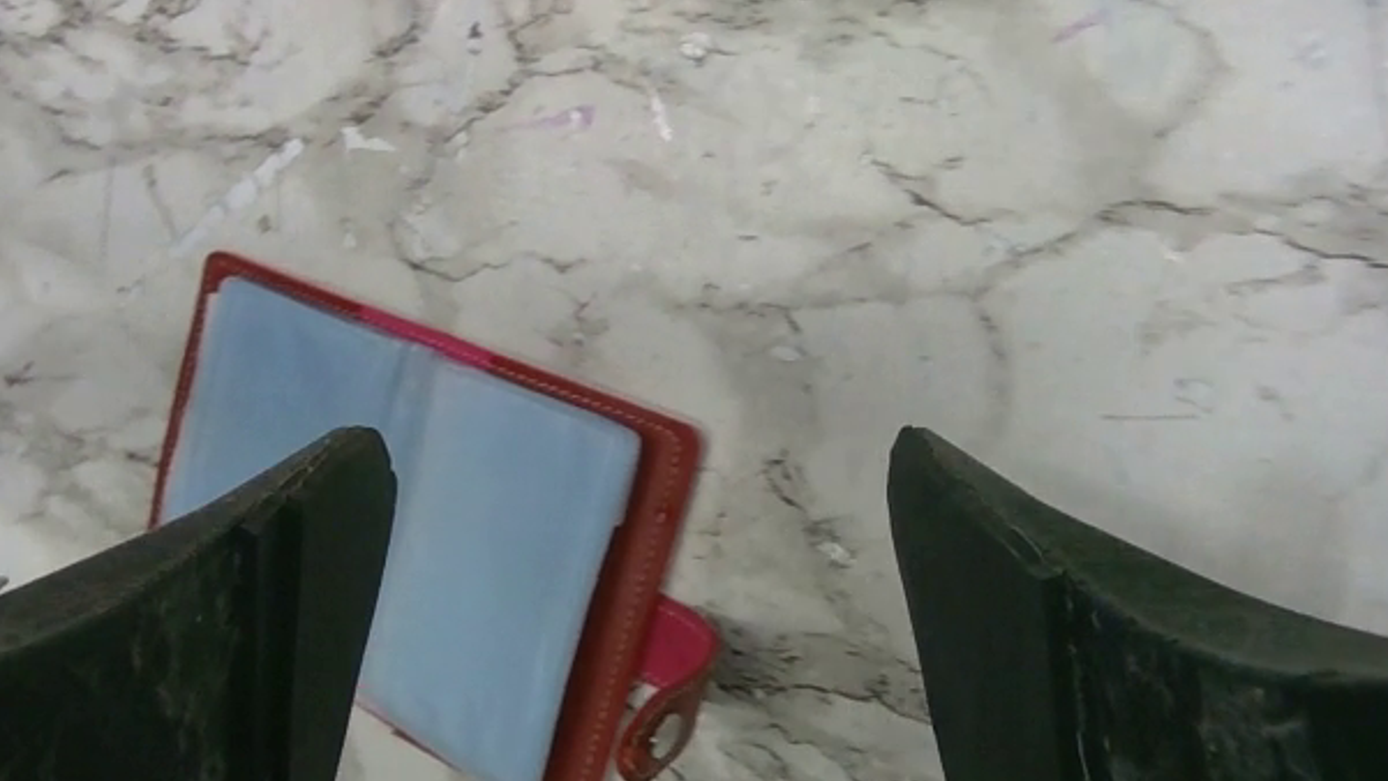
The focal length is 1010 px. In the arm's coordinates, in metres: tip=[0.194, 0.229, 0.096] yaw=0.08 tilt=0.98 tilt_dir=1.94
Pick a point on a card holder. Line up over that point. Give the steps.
Card holder: pixel (525, 625)
Going straight down, the gripper lands at: (797, 423)
Gap right in the picture ≈ -0.064 m
Gap up in the picture ≈ -0.047 m
Picture right, in the arm's axes = (cos(yaw), sin(yaw)) = (cos(0.08), sin(0.08)) = (0.997, 0.080)
Picture up, in the arm's axes = (-sin(yaw), cos(yaw)) = (-0.080, 0.997)
Move = gap right × picture right + gap up × picture up = -0.064 × (0.997, 0.080) + (-0.047) × (-0.080, 0.997) = (-0.060, -0.052) m
Target = tip + move = (0.194, 0.229) + (-0.060, -0.052) = (0.134, 0.177) m
Distance to move = √((-0.060)² + (-0.052)²) = 0.079 m
Already lined up (within 0.02 m)? 0.079 ≥ 0.02, so no
